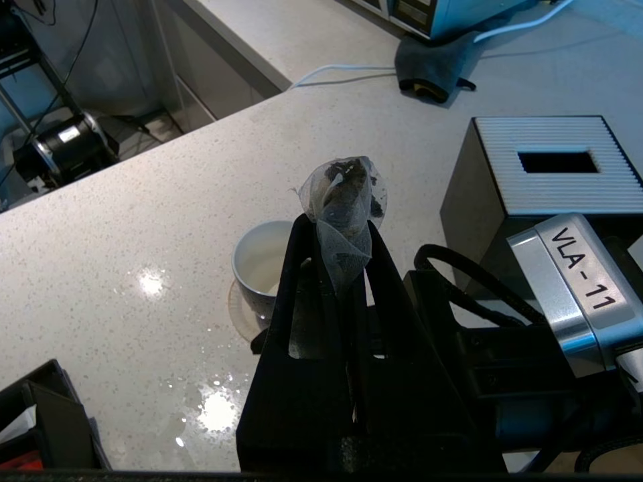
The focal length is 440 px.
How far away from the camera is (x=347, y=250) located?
0.373ft

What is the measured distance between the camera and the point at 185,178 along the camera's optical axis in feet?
1.993

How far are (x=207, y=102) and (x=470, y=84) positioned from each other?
763 millimetres

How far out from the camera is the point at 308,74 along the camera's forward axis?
2.473ft

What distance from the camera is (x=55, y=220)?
0.558 m

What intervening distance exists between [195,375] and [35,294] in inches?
8.88

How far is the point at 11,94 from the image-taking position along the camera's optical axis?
126.4 centimetres

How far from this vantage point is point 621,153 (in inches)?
16.37

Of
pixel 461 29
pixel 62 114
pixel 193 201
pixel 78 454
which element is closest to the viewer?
pixel 78 454

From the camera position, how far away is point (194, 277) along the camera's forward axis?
1.682ft

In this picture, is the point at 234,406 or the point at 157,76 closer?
the point at 234,406

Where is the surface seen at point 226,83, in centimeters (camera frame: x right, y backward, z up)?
(-22.1, -101.7, 36.9)

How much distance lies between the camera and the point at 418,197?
59.6cm

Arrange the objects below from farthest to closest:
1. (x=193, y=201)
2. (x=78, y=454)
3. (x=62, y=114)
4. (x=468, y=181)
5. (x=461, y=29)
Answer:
(x=62, y=114) → (x=461, y=29) → (x=193, y=201) → (x=468, y=181) → (x=78, y=454)

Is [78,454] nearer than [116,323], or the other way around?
[78,454]

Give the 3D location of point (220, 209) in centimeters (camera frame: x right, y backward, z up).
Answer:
(-13.3, -57.7, 4.1)

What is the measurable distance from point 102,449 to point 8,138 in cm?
147.9

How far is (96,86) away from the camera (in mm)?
1695

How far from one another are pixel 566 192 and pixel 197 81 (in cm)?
108.0

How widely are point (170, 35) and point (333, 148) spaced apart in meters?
0.847

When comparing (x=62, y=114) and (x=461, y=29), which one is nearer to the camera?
(x=461, y=29)

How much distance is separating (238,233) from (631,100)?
688 mm

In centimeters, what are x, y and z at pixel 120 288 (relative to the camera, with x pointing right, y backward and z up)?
(-23.5, -50.1, -5.6)
